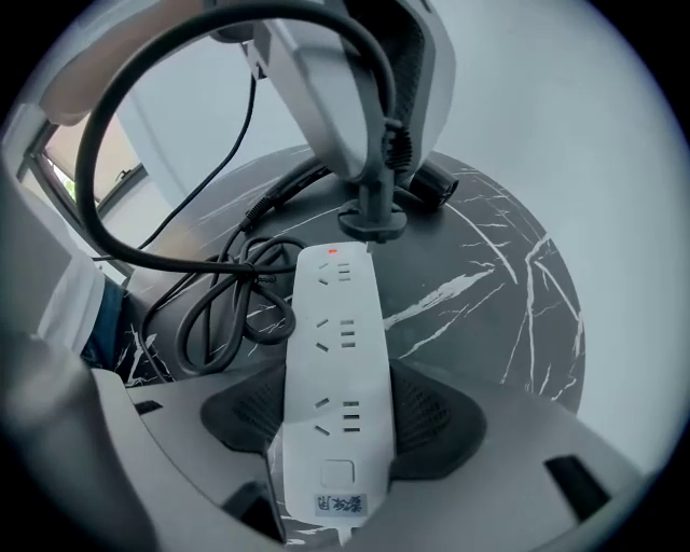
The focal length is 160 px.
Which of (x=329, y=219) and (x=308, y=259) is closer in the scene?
(x=308, y=259)

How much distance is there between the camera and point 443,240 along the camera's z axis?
15.6cm

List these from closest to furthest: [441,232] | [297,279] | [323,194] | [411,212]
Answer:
[297,279] → [441,232] → [411,212] → [323,194]

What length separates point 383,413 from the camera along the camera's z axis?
2.61 inches

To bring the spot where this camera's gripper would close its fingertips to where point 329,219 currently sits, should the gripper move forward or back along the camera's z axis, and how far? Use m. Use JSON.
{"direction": "forward", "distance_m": 0.079}

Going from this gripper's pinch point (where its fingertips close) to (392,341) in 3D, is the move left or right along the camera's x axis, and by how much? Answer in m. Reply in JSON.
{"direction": "right", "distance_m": 0.042}

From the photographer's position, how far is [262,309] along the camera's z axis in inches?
4.95

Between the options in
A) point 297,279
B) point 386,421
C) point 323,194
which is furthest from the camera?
point 323,194

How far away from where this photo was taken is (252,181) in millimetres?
272

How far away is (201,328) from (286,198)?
180 mm

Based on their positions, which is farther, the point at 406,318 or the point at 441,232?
the point at 441,232

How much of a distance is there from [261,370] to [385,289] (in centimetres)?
10.3

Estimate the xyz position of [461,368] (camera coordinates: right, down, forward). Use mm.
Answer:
(85, 65, 93)

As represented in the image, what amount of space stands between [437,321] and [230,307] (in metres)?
0.177

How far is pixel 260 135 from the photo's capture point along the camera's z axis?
1.279ft

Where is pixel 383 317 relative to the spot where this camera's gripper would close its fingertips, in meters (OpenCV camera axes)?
(0.037, -0.023, 0.012)

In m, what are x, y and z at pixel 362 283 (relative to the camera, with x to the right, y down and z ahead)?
(0.012, 0.004, 0.104)

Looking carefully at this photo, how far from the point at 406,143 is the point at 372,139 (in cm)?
1.7

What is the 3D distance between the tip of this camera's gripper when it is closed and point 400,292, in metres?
0.070

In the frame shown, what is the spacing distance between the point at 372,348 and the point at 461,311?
0.087 metres

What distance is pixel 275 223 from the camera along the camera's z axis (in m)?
0.191

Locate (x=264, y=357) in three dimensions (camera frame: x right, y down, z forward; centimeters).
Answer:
(-5.9, 5.9, 10.7)

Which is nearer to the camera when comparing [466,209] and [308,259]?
[308,259]

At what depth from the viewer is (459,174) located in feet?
0.830

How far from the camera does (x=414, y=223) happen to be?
17.2 centimetres

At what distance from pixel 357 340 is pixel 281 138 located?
63.9cm

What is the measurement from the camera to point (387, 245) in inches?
6.17
